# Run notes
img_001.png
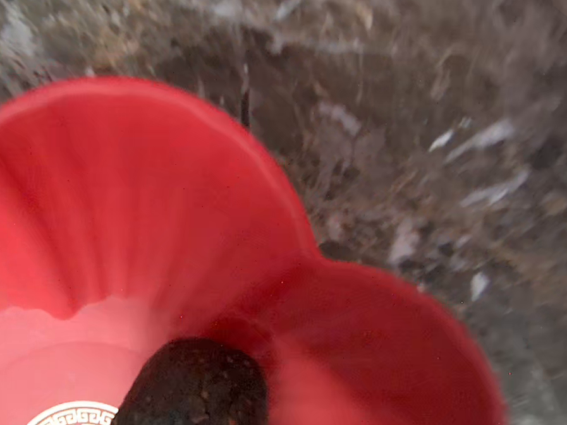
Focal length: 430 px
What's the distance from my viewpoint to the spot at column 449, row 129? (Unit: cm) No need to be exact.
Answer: That's 16 cm.
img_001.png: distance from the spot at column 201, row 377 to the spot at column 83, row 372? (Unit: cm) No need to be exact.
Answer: About 6 cm, straight-line.
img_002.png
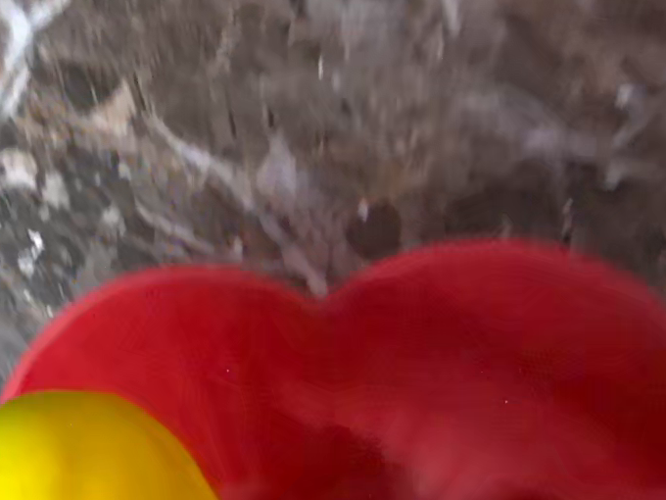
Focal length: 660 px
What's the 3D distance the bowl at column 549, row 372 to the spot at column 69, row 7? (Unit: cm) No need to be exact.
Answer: About 16 cm, straight-line.
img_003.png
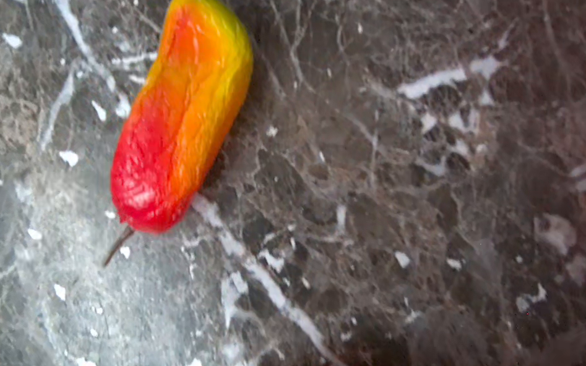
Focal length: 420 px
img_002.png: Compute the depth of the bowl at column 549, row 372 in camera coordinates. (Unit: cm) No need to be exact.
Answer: The camera is 18 cm from the bowl at column 549, row 372.
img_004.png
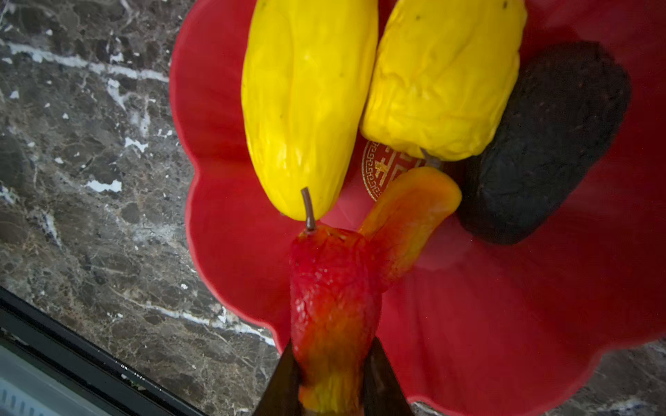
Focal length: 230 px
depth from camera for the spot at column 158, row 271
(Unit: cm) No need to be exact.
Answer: I'd say 19 cm.
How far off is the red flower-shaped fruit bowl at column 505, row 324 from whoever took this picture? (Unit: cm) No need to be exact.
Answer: The depth is 13 cm.
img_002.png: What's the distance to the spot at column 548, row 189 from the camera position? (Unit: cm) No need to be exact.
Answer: I'd estimate 21 cm.
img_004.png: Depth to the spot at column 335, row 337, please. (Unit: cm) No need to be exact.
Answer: About 7 cm from the camera.
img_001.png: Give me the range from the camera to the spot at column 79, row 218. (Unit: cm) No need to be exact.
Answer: Close to 12 cm.
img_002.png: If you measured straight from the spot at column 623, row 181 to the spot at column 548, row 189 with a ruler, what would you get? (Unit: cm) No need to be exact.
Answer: Just about 2 cm.
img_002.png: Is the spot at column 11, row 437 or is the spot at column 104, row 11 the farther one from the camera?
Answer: the spot at column 104, row 11
